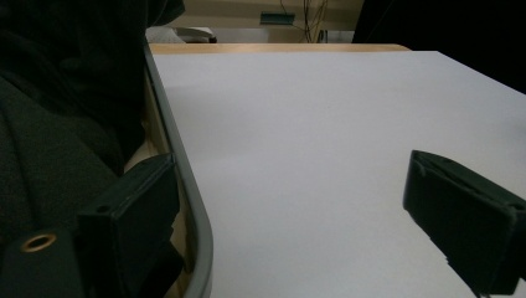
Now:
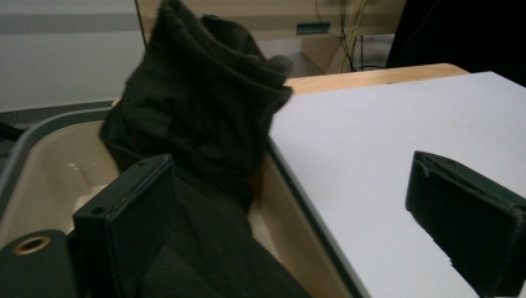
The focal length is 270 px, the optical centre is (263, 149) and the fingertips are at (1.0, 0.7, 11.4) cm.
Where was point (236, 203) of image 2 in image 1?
[110, 136]
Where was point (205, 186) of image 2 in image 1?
[60, 105]
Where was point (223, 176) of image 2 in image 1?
[91, 99]
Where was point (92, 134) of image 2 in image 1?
out of view
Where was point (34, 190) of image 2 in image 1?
out of view
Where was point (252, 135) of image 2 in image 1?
[119, 39]
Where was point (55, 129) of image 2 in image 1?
out of view
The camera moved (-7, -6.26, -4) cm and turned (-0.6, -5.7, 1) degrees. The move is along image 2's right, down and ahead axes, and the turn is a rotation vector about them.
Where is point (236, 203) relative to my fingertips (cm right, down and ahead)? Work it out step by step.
Match in image 1: (110, 136)
Lens distortion: small
With the camera's turn undone = (110, 136) rotated by (0.6, 5.7, -1) degrees = (143, 136)
Parallax in x = 143 - 236 = -93 px
Pixels from centre = 143 - 263 = -120 px
Depth = (focal length * move right - pixels from centre * move ahead) / parallax = (270 * (-7) - (-120) * (-4)) / (-93) = (-1890 - 480) / (-93) = -2370 / (-93) = 25.5 cm
Right of the camera = (x - centre x) * depth / focal length = (236 - 263) * 25.5 / 270 = -2.5 cm
Down from the camera = (y - centre y) * depth / focal length = (203 - 149) * 25.5 / 270 = 5.1 cm
From the fingertips = (right, down, depth) - fingertips = (-2.5, 5.1, 25.5) - (1.0, 0.7, 11.4) = (-3.5, 4.4, 14.1) cm
If I closed now, would that point be between the fingertips? no
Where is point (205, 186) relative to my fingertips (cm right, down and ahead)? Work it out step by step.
Match in image 1: (60, 105)
Lens distortion: small
With the camera's turn undone = (60, 105) rotated by (0.6, 5.7, -1) degrees = (98, 108)
Parallax in x = 98 - 205 = -107 px
Pixels from centre = 98 - 263 = -165 px
Depth = (focal length * move right - pixels from centre * move ahead) / parallax = (270 * (-7) - (-165) * (-4)) / (-107) = (-1890 - 660) / (-107) = -2550 / (-107) = 23.8 cm
Right of the camera = (x - centre x) * depth / focal length = (205 - 263) * 23.8 / 270 = -5.1 cm
Down from the camera = (y - centre y) * depth / focal length = (186 - 149) * 23.8 / 270 = 3.3 cm
From the fingertips = (right, down, depth) - fingertips = (-5.1, 3.3, 23.8) - (1.0, 0.7, 11.4) = (-6.1, 2.6, 12.4) cm
If I closed now, would that point be between the fingertips? no
